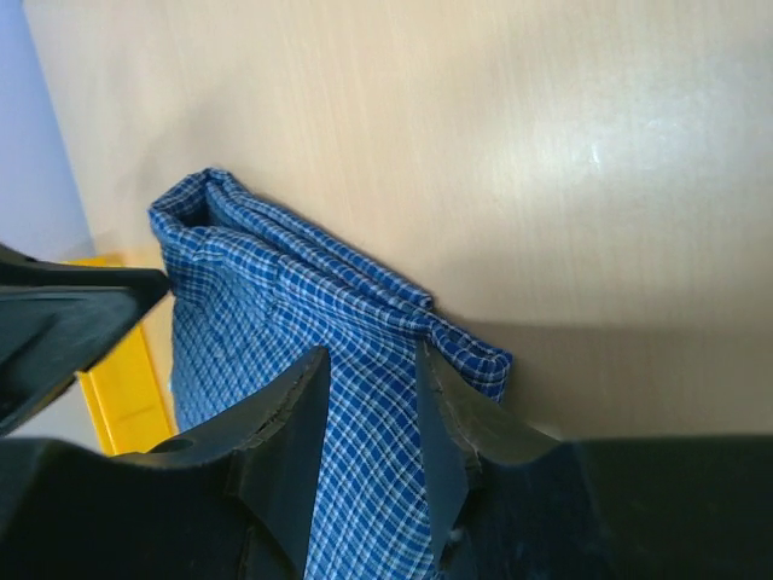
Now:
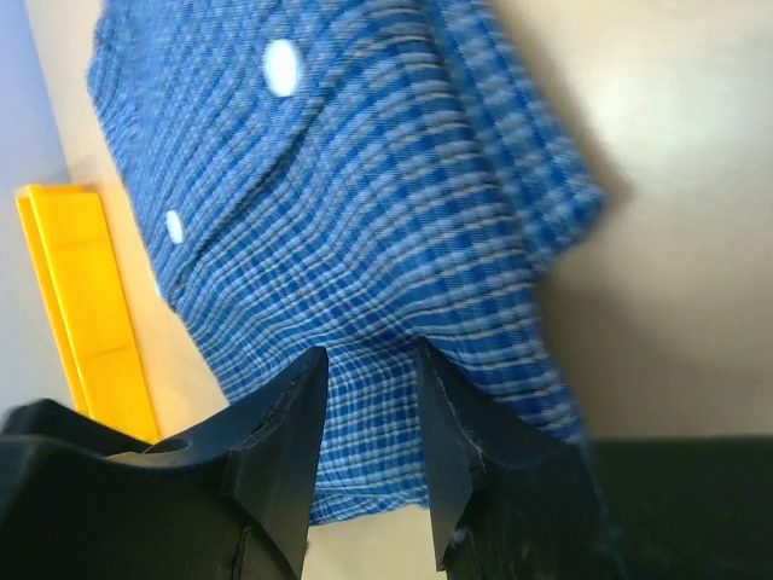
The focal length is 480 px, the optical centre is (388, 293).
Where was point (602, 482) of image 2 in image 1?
on the gripper
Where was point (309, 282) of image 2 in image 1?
hidden
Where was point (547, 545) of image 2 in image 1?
on the gripper
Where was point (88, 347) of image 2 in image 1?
[117, 411]
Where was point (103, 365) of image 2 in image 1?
[132, 428]
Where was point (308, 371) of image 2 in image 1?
on the gripper
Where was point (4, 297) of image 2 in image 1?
hidden
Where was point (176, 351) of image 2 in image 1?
hidden
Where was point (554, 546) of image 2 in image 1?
on the gripper
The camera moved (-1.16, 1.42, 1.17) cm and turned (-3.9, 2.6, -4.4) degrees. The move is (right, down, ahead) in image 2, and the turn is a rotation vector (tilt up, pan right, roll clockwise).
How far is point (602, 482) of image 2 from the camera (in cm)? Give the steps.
Same point in image 1: it moves with the camera, so can't triangulate
Estimated depth ≈ 3.2 cm
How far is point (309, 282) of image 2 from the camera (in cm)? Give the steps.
Same point in image 1: hidden, so can't triangulate
Estimated depth ≈ 15.3 cm
